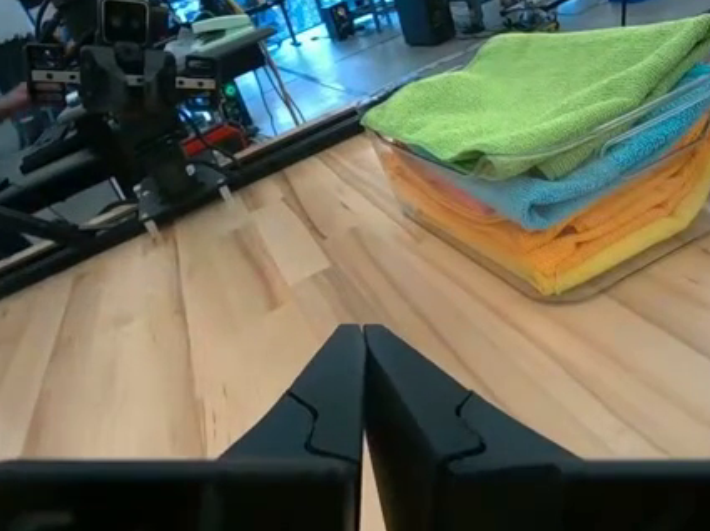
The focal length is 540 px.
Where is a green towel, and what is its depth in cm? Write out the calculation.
Position in the image: (555, 72)
Edge pixels: (363, 121), (667, 93)
Span in the image = sqrt((667 - 363)**2 + (121 - 93)**2) = 305 px
Physical span ~ 21.4 cm
Distance from the camera = focal length * physical span / span in the image = 540 * 21.4 / 305 = 37.9 cm
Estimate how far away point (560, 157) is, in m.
0.30
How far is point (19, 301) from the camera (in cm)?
68.7
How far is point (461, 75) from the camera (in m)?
0.45
